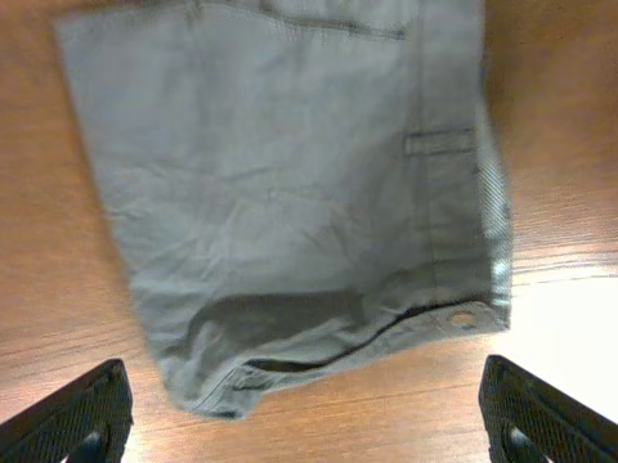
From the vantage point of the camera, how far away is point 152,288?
0.953ft

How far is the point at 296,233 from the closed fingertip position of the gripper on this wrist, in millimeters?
202

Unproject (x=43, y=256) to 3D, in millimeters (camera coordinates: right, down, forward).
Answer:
(-213, 20, 332)

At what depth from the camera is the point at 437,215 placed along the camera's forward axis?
0.960 feet

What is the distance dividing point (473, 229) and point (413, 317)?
7.3 cm

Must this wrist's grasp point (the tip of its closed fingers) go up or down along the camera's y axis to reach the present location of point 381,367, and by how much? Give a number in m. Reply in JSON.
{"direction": "down", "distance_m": 0.077}

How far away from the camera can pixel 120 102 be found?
0.946 ft

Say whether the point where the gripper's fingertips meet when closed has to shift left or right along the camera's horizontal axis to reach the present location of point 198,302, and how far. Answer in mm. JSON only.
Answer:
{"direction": "left", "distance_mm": 77}

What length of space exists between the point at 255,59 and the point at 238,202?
96mm

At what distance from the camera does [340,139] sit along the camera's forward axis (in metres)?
0.284

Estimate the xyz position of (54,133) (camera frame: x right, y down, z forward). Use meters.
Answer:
(-0.197, -0.076, 0.322)

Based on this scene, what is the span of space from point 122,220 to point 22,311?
13.3 centimetres

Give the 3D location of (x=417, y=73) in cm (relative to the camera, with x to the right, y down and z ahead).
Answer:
(7.2, -10.5, 27.7)

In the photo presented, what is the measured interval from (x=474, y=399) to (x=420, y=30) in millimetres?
289

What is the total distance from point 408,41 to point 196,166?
16.4cm

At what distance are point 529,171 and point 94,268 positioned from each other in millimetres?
354

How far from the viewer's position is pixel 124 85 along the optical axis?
11.33 inches

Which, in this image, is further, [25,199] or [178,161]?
[25,199]

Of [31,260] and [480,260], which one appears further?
[31,260]

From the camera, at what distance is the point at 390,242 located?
29.7cm

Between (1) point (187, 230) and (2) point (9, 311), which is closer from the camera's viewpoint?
(1) point (187, 230)

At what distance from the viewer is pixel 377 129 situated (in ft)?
0.928

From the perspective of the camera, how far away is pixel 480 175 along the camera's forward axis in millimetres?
292

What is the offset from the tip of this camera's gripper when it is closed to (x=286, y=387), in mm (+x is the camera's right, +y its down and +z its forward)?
(-17, 87, 228)

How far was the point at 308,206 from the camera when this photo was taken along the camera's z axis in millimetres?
291
